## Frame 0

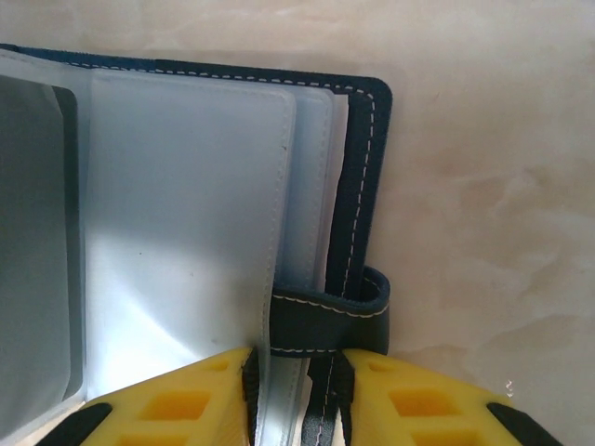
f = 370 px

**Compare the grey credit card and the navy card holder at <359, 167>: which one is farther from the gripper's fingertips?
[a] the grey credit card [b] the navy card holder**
a

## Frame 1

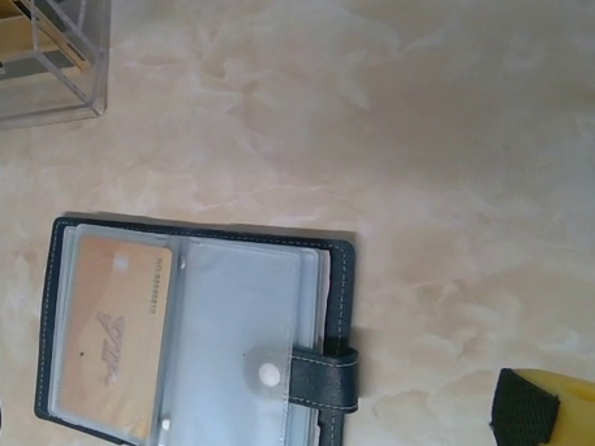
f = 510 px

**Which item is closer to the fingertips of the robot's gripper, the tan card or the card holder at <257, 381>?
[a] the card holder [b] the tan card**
a

